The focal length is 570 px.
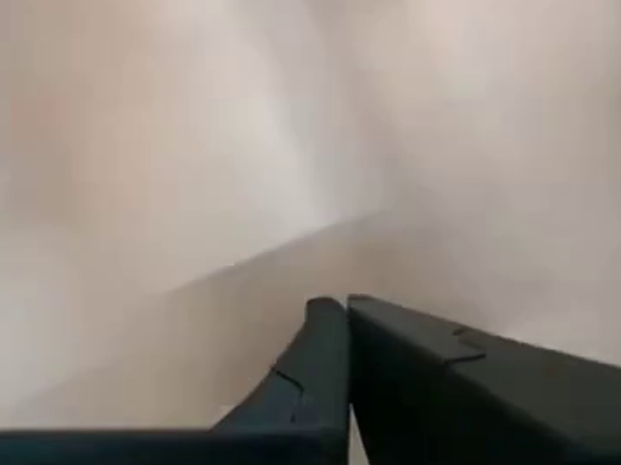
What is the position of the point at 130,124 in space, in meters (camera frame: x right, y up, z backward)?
(-0.040, 0.024, -0.124)

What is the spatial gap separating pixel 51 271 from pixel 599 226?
11.6cm

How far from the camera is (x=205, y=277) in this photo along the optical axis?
0.120 meters

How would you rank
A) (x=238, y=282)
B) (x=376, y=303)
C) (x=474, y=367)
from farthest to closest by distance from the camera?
(x=238, y=282) > (x=376, y=303) > (x=474, y=367)

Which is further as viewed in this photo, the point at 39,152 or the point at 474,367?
the point at 39,152

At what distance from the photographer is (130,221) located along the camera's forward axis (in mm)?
122

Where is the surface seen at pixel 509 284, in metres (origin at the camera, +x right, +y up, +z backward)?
(0.041, -0.010, -0.117)

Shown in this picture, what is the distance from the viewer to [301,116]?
0.403 ft

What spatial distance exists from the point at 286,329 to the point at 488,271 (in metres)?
0.043

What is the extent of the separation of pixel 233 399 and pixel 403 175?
2.30 inches

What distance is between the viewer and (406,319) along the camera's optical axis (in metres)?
0.085

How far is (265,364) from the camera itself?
0.117m

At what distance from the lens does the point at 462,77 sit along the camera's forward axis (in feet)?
0.401

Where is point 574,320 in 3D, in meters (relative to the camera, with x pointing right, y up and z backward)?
(0.053, -0.018, -0.116)

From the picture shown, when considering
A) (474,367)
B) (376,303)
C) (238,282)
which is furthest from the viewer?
(238,282)

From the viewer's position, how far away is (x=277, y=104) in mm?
123

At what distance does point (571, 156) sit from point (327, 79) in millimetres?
54

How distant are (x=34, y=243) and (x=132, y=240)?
0.072ft

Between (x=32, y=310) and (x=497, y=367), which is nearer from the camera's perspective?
(x=497, y=367)

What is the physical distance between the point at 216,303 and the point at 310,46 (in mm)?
60

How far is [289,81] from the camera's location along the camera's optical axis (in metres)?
0.124

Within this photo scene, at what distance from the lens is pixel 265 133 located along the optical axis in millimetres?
123
